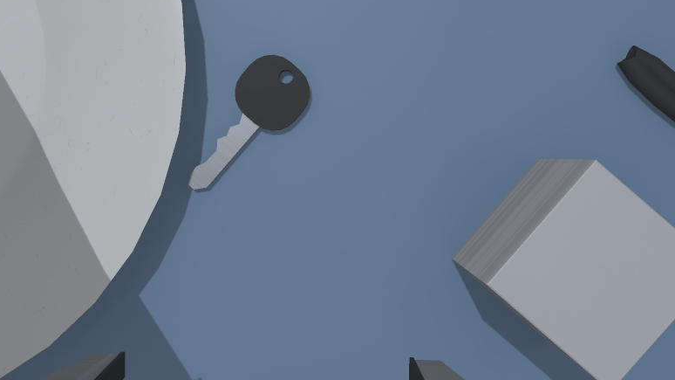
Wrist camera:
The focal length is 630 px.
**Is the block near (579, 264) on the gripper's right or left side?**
right

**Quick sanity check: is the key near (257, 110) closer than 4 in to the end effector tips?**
yes

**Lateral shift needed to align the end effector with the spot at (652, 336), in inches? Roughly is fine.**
4 in to the right

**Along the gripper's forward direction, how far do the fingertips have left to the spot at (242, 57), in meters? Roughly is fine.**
about 0.05 m

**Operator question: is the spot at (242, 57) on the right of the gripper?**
no

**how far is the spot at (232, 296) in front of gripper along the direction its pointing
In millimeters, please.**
about 45 mm

